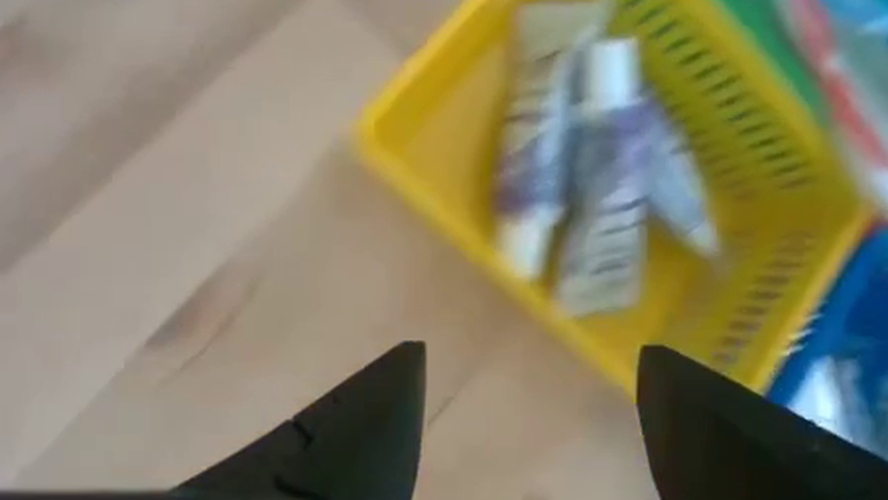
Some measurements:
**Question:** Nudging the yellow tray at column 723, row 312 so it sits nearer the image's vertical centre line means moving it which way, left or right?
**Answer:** Left

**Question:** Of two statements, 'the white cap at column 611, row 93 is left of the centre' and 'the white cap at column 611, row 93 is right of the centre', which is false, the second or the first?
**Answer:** The first

